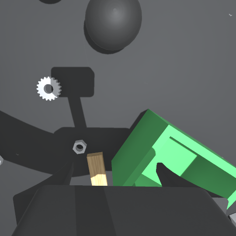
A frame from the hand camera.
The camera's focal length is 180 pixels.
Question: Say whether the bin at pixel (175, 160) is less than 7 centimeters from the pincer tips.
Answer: No

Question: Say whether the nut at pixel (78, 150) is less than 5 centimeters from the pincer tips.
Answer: No

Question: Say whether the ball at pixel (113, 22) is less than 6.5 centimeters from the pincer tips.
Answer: No

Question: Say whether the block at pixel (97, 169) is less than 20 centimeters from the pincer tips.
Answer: Yes

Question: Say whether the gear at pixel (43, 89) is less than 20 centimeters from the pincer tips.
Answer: Yes

